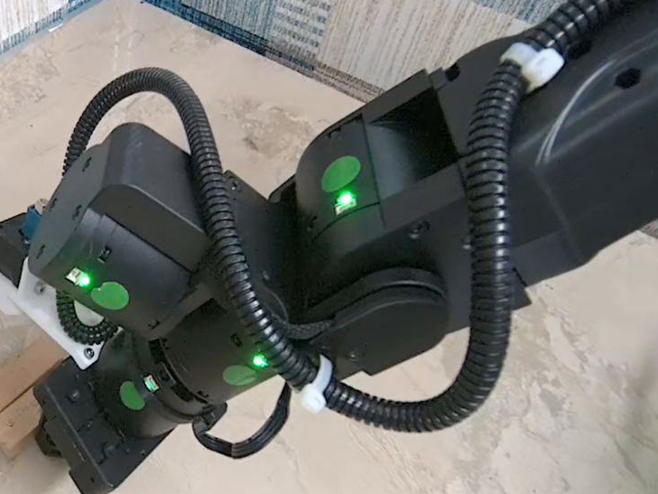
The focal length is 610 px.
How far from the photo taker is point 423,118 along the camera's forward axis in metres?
0.249

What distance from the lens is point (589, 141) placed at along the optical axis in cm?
21.1

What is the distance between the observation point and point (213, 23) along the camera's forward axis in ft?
2.712

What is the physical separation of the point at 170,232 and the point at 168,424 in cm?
11.5

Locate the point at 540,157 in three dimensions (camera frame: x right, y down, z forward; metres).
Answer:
(0.055, -0.022, 0.211)

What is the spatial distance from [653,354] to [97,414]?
1.514 feet

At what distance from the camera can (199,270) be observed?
0.235 m

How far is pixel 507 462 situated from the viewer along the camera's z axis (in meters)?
0.480

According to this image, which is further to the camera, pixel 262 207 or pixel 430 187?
pixel 262 207

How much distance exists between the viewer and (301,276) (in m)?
0.255

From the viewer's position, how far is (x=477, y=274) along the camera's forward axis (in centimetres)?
20.9

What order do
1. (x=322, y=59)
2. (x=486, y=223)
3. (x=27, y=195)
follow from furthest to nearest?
(x=322, y=59), (x=27, y=195), (x=486, y=223)

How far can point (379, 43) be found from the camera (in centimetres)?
76.0

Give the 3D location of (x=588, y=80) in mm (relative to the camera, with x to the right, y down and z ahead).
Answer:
(65, -41, 211)

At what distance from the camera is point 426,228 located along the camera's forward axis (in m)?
0.219

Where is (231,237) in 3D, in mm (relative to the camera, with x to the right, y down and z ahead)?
(-36, -3, 226)

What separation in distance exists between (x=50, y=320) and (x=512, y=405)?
0.353 meters

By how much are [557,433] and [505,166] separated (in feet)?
1.152

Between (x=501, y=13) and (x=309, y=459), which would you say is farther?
(x=501, y=13)

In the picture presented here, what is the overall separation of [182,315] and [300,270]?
5.0cm

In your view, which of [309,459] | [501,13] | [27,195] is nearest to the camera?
[309,459]

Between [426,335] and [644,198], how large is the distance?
0.225ft

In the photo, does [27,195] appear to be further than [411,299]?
Yes
